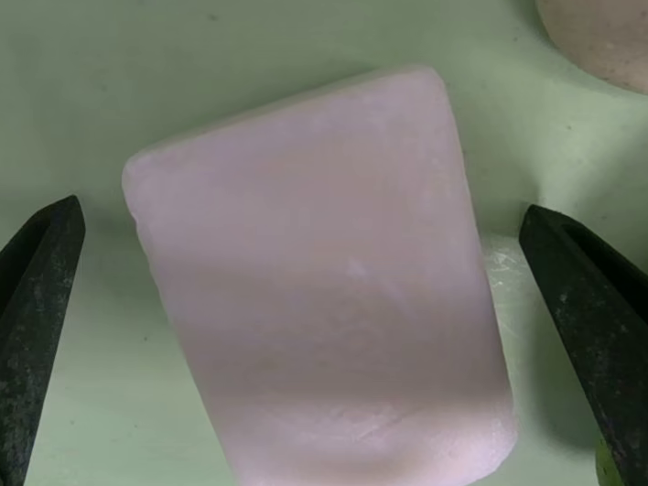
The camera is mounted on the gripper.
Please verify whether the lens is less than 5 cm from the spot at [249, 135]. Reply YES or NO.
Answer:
NO
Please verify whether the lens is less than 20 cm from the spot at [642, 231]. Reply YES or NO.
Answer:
YES
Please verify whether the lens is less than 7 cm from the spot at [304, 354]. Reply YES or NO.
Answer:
NO
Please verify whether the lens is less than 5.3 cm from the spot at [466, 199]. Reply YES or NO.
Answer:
NO
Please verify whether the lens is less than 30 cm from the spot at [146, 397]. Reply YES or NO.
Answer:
YES
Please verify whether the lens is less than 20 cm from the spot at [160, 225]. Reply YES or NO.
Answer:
YES
